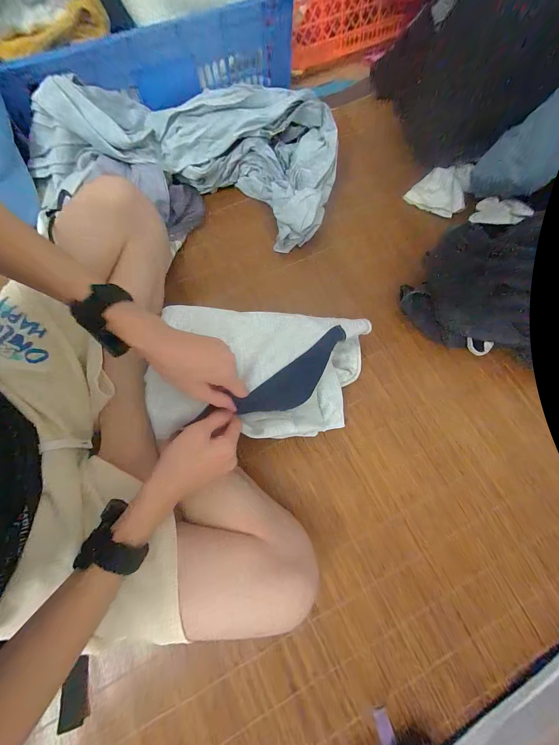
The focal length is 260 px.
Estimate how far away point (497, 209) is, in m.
0.526
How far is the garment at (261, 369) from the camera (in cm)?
40.8
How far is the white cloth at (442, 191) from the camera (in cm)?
55.9
